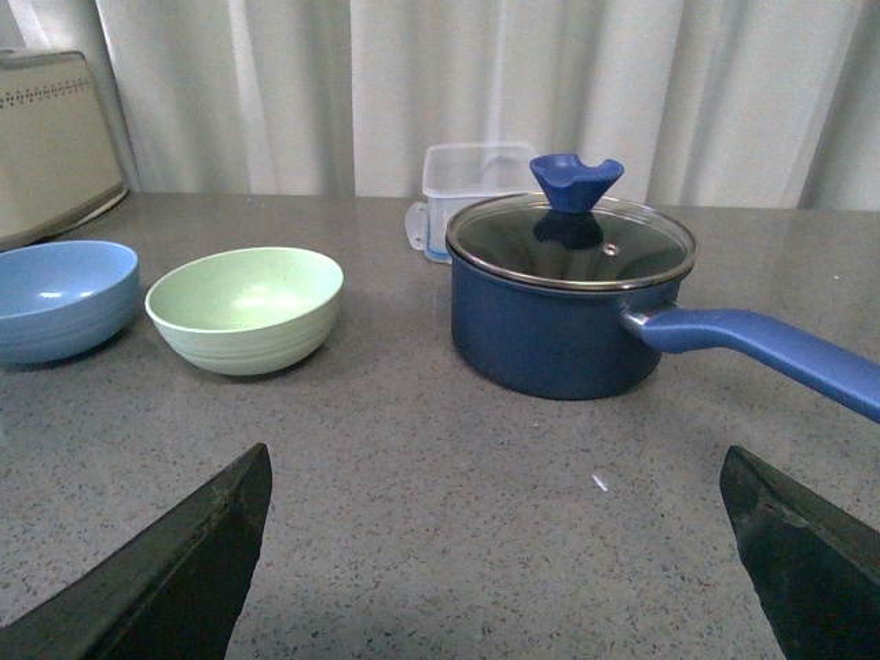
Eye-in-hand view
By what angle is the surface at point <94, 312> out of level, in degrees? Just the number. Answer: 74
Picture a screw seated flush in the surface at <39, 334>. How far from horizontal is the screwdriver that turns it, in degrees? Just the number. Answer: 18
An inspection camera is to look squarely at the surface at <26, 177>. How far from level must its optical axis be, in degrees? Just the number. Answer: 2
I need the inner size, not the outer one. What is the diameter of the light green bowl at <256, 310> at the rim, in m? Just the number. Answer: 0.13
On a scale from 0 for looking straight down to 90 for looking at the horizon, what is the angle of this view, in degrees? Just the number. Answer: 60
